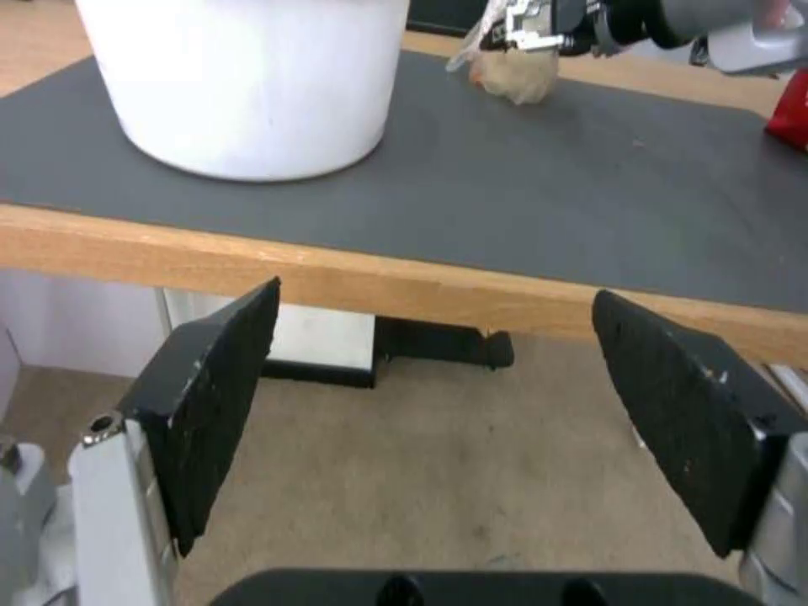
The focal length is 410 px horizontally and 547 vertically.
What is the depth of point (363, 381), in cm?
123.3
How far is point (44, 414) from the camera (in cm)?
109.0
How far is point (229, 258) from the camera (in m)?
0.225
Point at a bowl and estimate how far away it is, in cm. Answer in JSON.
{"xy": [245, 76], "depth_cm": 22.0}
